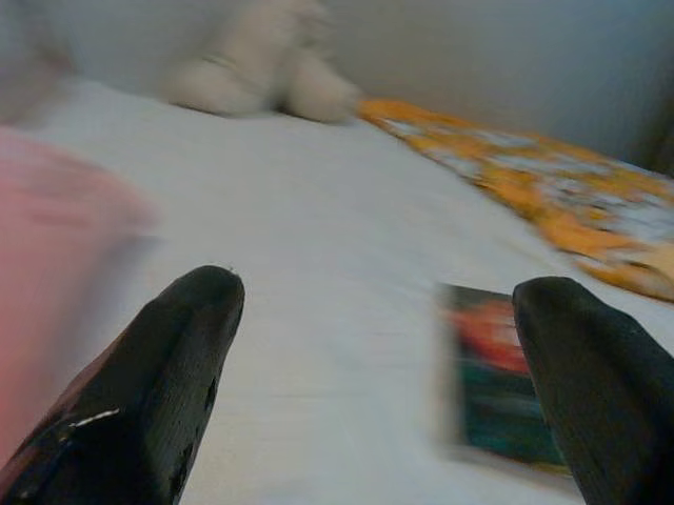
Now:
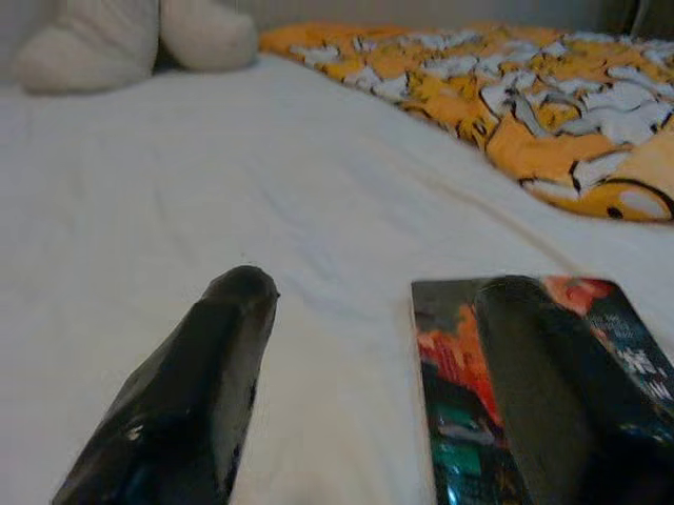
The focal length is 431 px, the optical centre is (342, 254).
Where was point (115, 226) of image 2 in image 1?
[275, 213]
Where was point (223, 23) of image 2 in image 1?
[335, 87]
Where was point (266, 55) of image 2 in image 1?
[357, 118]
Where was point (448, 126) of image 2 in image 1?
[510, 204]
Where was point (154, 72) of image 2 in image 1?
[269, 110]
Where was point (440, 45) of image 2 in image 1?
[500, 143]
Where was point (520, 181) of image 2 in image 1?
[568, 253]
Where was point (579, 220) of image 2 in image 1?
[611, 287]
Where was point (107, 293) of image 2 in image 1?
[285, 252]
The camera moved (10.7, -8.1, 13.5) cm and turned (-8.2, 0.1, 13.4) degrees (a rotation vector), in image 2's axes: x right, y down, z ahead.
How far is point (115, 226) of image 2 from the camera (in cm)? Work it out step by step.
Match in image 1: (275, 213)
Lens distortion: small
Corrected for the turn = (275, 213) rotated by (8.2, -0.1, -13.4) degrees = (258, 167)
Shift in x = 258 - 115 = 143 px
Pixels from centre = 258 - 342 = -84 px
Depth = (focal length · move right - pixels from centre · move ahead) / shift = (431 · 10.7 - (-84) · 13.5) / 143 = (4611.7 - (-1134)) / 143 = 5745.7 / 143 = 40.2 cm
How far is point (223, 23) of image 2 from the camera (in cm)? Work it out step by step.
Match in image 1: (335, 87)
Lens distortion: small
Corrected for the turn = (335, 87) rotated by (8.2, -0.1, -13.4) degrees = (285, 19)
Shift in x = 285 - 223 = 62 px
Pixels from centre = 285 - 342 = -57 px
Depth = (focal length · move right - pixels from centre · move ahead) / shift = (431 · 10.7 - (-57) · 13.5) / 62 = (4611.7 - (-769.5)) / 62 = 5381.2 / 62 = 86.8 cm
